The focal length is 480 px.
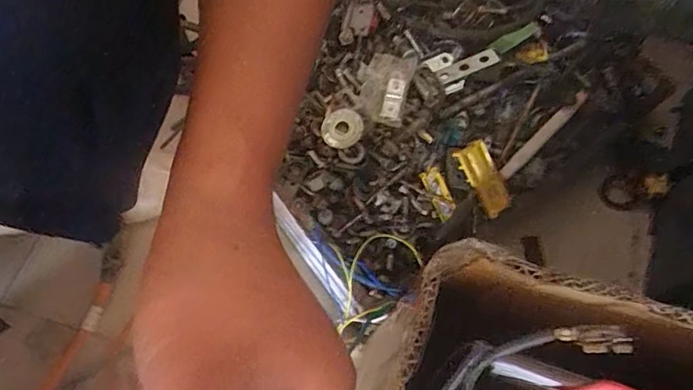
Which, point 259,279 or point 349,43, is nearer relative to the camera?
point 259,279

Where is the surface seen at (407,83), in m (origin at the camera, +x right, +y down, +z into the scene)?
(0.069, -0.127, 0.551)

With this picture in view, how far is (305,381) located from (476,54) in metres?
0.48

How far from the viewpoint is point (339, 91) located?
0.56 m

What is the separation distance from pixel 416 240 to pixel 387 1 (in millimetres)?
301

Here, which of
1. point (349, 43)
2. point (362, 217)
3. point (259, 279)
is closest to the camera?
point (259, 279)

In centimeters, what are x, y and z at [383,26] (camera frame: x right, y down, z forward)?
(4.5, -20.7, 58.9)

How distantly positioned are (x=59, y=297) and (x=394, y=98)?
43.7 cm

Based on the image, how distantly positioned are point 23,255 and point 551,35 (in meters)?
0.67

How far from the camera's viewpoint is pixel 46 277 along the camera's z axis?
0.52 metres

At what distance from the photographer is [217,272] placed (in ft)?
0.50

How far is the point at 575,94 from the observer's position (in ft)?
1.83

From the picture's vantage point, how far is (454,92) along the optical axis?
21.98 inches

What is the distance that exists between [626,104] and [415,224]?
312 mm

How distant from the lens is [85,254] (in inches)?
20.90

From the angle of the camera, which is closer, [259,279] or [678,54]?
[259,279]

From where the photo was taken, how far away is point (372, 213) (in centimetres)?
52.9

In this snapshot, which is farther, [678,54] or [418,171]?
[678,54]

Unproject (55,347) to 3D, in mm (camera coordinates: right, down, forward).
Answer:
(-306, 160, 493)

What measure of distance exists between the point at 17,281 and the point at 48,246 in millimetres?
50

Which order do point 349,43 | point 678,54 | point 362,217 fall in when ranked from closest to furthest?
point 362,217
point 349,43
point 678,54

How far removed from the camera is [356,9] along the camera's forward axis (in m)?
0.59

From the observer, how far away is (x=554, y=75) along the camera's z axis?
0.58 m
